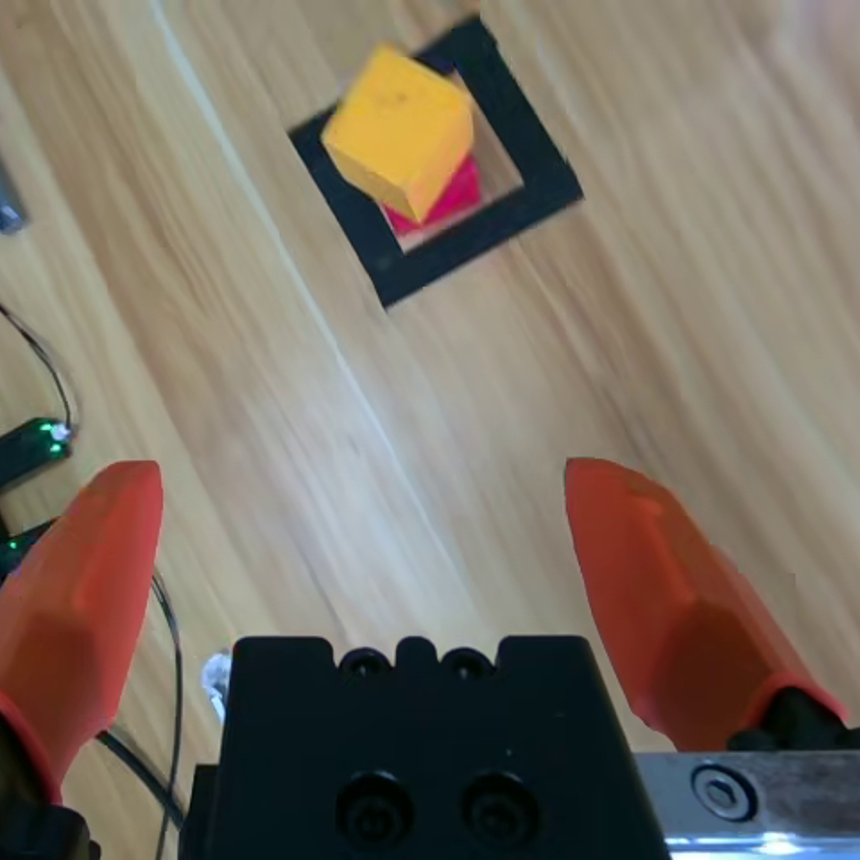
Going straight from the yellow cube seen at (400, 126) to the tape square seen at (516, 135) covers 95 mm.
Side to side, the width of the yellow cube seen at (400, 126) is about 52 mm.
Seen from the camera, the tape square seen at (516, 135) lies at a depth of 319 mm.
